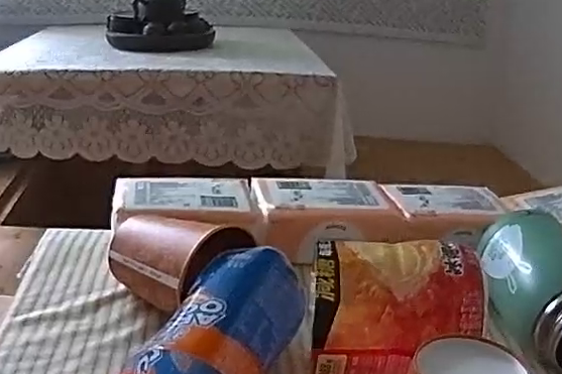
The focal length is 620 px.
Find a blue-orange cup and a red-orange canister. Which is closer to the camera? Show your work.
Blue-orange cup: pixel (213, 364), depth ≈ 27.8 cm
Red-orange canister: pixel (395, 308), depth ≈ 31.8 cm
Depths: 27.8 < 31.8
Answer: blue-orange cup
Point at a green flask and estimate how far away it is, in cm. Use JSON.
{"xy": [546, 288], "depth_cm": 34.7}
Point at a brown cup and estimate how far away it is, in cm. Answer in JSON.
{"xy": [173, 253], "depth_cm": 38.3}
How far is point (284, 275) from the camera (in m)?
0.357
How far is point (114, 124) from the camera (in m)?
1.163
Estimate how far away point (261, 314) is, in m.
0.325
